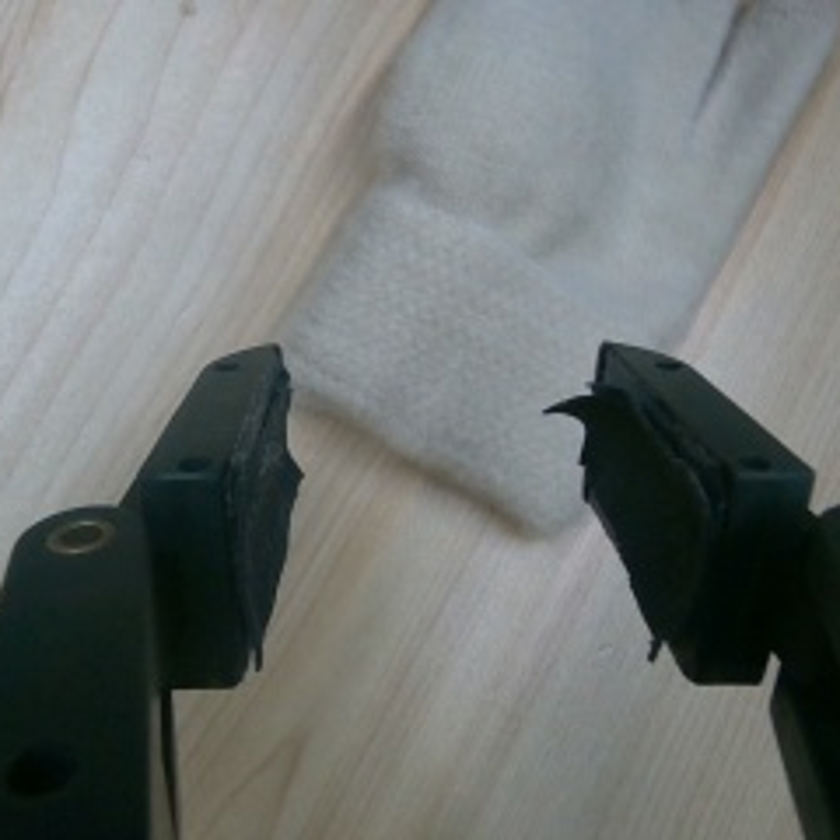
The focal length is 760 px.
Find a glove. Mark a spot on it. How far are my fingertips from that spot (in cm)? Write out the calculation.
Where the fingertips would meet: at (422, 387), depth ≈ 10.8 cm
Glove: at (586, 117), depth ≈ 16.7 cm
Ahead = object depth - fingertip depth = 16.7 - 10.8 = 5.9 cm
Right of the fingertips ≈ 3.9 cm
Down from the fingertips ≈ -6.2 cm
Distance = sqrt(ahead^2 + right^2 + down^2) = sqrt(5.9^2 + 3.9^2 + (-6.2)^2) = 9.4 cm
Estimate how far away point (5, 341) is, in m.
0.166
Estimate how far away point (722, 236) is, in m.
0.186
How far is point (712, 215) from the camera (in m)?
0.186
